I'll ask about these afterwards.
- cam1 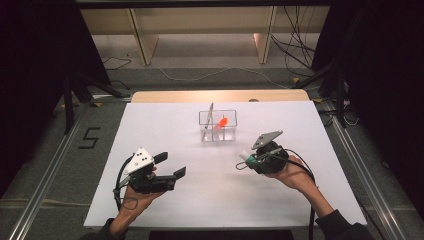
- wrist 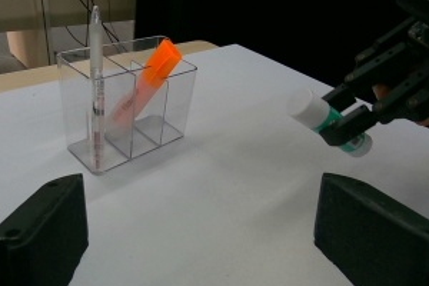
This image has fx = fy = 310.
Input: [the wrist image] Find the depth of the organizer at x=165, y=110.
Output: about 32.1 centimeters
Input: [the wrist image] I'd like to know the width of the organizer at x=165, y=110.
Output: about 13.9 centimeters
